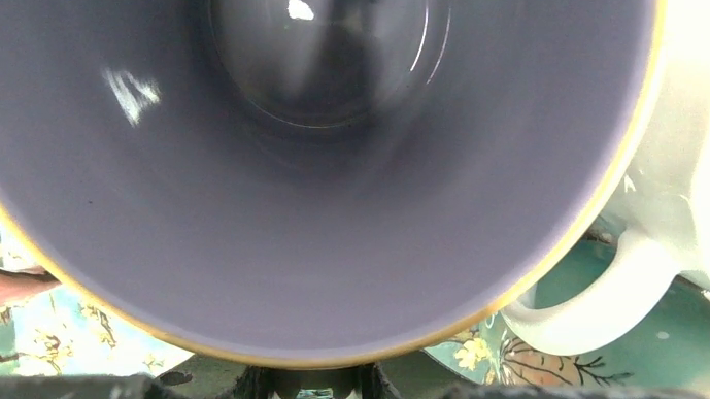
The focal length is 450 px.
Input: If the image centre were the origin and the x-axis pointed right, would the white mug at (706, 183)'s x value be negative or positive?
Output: positive
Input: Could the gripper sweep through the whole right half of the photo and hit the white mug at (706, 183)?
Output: yes
